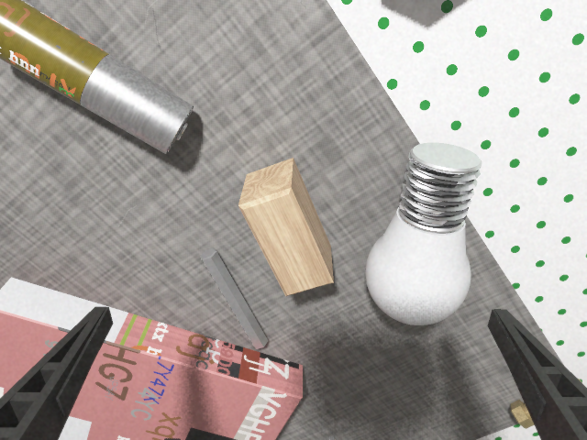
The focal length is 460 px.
Input: Can you tell if pixel 199,359 is closer to the camera than the bulb at pixel 426,238?
[a] Yes [b] No
Output: b
Input: Can you tell if the box at pixel 149,374 is closer to the camera than the battery at pixel 90,76?
[a] No [b] Yes
Output: a
Input: Can you tell if pixel 143,274 is closer to the camera than the block at pixel 287,227?
[a] No [b] Yes
Output: a
Input: Can you tell if pixel 263,294 is closer to the camera than pixel 206,105?
[a] Yes [b] No
Output: b
Input: Can you tell if pixel 91,269 is closer to the camera than pixel 498,118?
[a] Yes [b] No
Output: b
Input: How far into the scene is pixel 426,340, counting from the camera?
[a] 1147 millimeters [b] 240 millimeters [c] 525 millimeters [d] 2504 millimeters
Output: b
